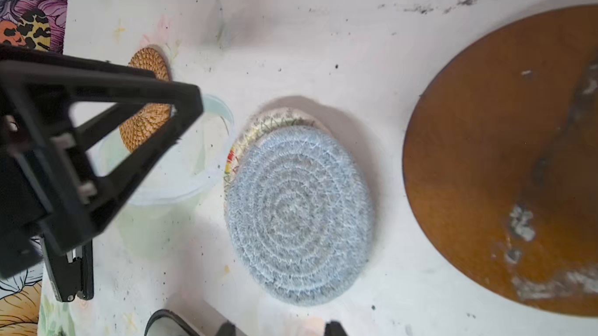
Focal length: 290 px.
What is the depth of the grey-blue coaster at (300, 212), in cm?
17.0
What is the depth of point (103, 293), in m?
0.378
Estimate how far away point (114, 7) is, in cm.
37.5
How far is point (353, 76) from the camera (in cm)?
17.6
